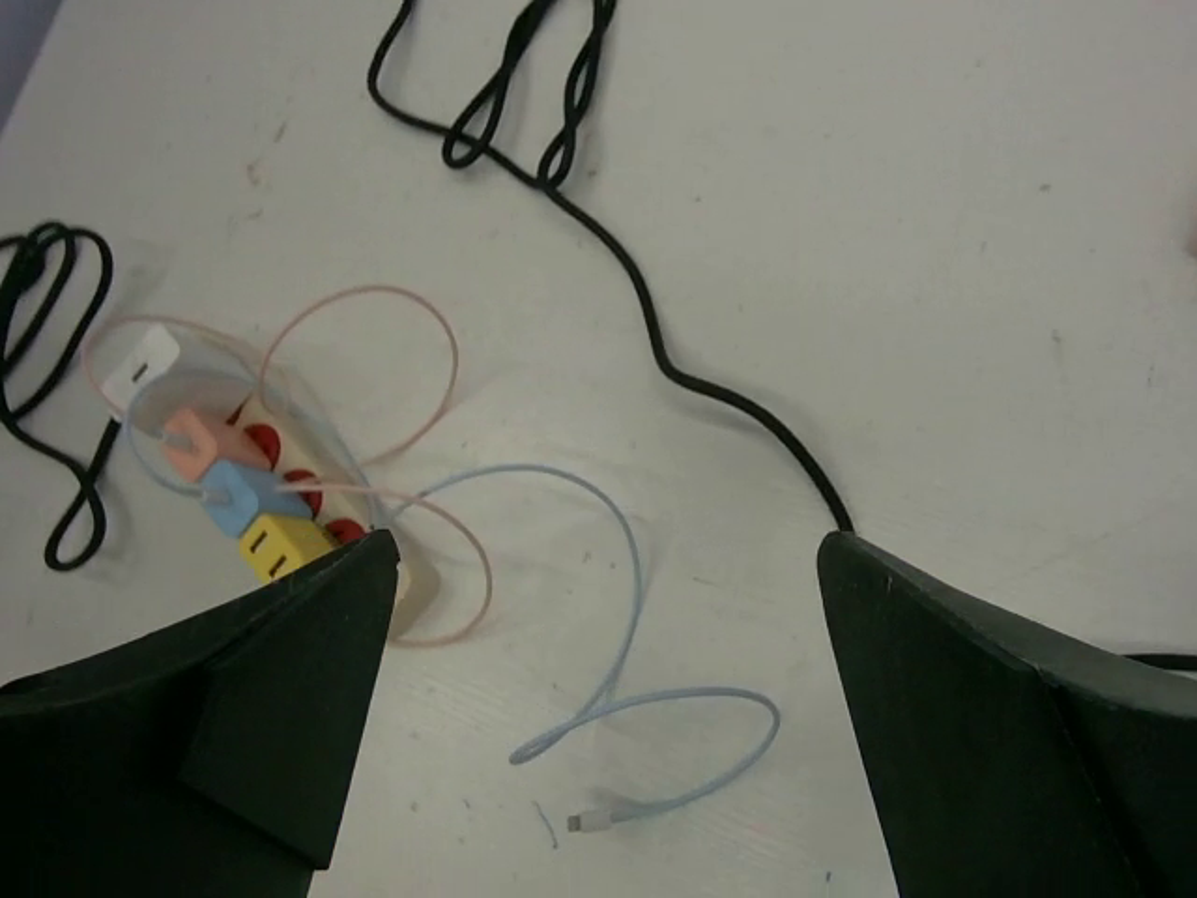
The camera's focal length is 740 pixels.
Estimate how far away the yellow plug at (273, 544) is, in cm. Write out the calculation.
Actual size ≈ 3.9 cm
Edges: (247, 560), (314, 521)
Size in pixels = √((314 - 247)² + (560 - 521)²) = 78 px
Distance = focal length × actual size / size in pixels = 740 × 3.9 / 78 = 37.0 cm
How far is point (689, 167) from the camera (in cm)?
42.7
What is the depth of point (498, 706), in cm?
38.6
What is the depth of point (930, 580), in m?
0.115
